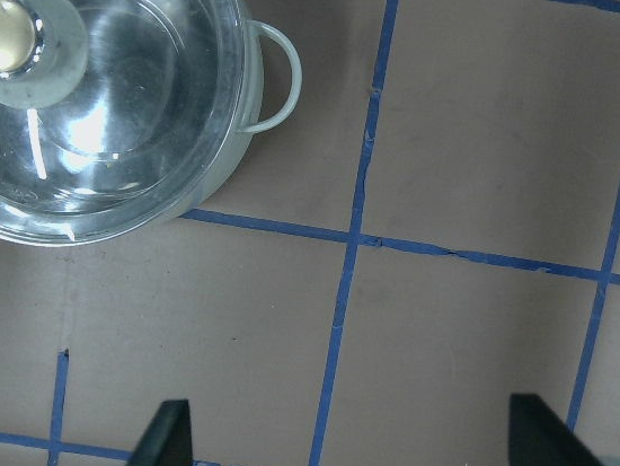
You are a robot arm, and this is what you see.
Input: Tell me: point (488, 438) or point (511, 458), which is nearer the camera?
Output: Point (511, 458) is the nearer one.
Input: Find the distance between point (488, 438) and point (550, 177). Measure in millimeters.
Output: 252 millimetres or so.
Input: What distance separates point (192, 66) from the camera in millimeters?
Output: Approximately 396 millimetres.
